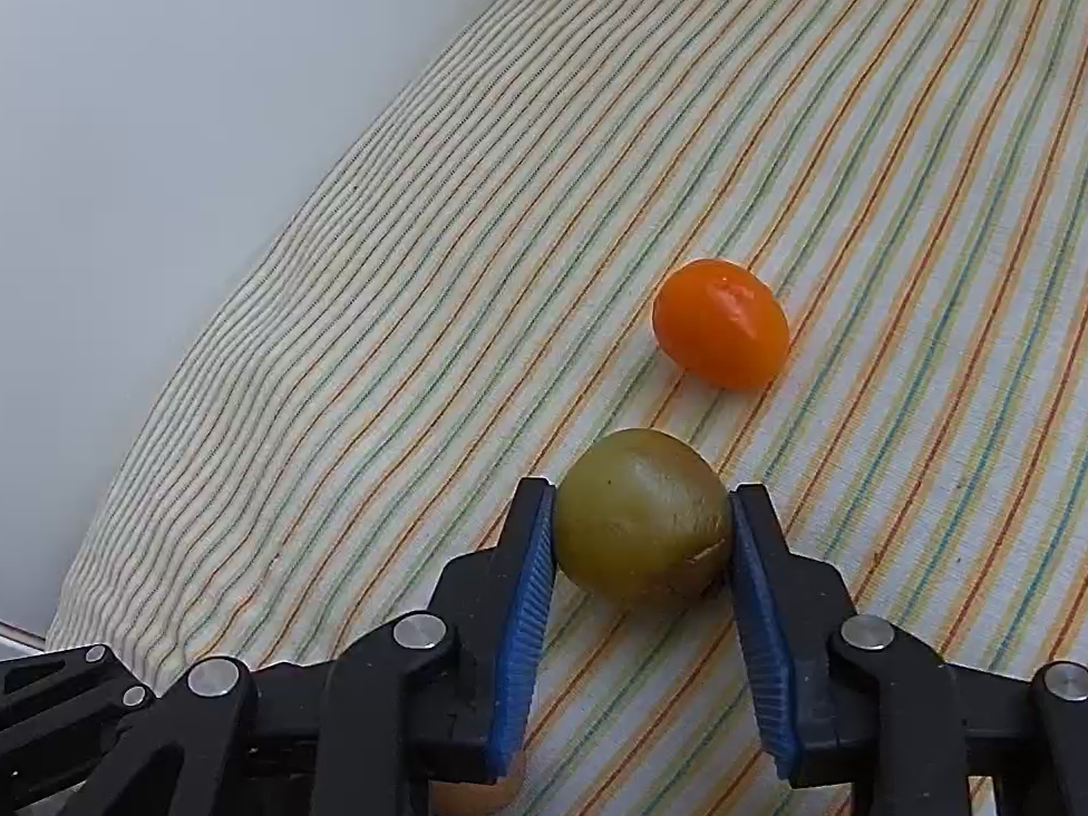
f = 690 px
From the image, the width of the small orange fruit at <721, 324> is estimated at 1.0 inches.
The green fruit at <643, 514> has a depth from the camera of 4.1 inches.
